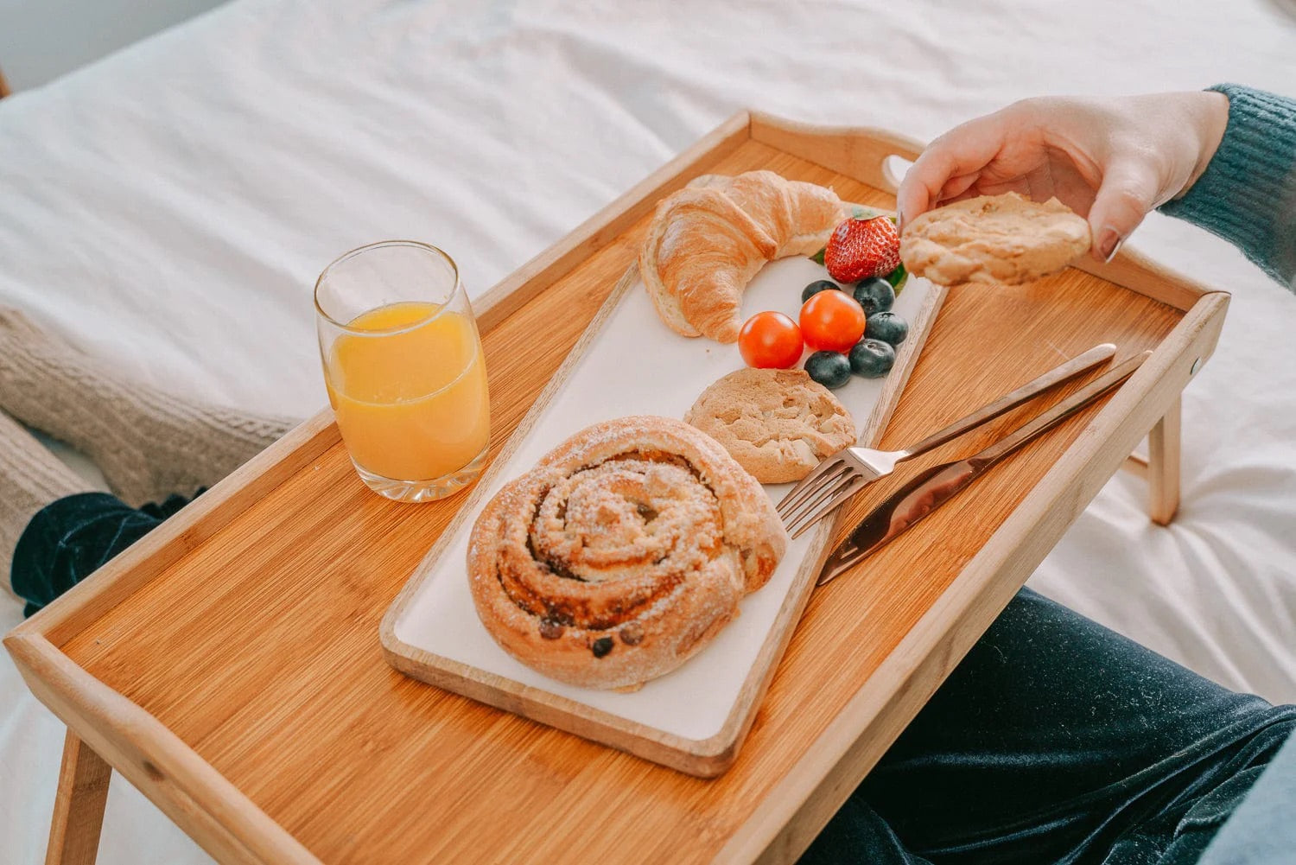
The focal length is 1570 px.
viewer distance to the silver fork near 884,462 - 700 millimeters
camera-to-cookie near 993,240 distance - 713 millimeters
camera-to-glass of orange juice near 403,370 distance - 687 millimeters
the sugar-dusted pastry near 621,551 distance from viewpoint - 629 millimeters
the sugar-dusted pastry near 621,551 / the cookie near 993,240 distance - 230 millimeters
